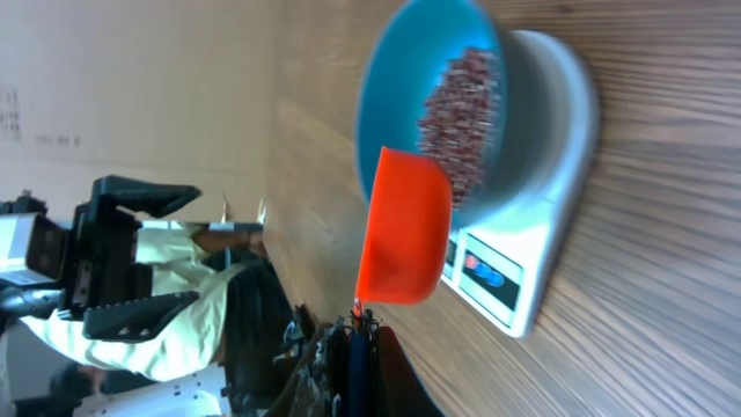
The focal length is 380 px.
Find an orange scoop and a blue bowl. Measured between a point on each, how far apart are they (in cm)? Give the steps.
Orange scoop: at (402, 261), depth ≈ 13.6 cm
Blue bowl: at (435, 28), depth ≈ 27.6 cm
Difference in the image plane ≈ 15.6 cm
Depth difference = 27.6 - 13.6 = 14.0 cm
Total distance = sqrt(difference in the image plane^2 + depth difference^2) = sqrt(15.6^2 + 14.0^2) = 21.0 cm
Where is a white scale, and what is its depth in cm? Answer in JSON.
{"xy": [503, 250], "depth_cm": 28.7}
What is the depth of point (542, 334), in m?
0.28
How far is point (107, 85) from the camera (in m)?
0.79
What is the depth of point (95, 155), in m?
0.83
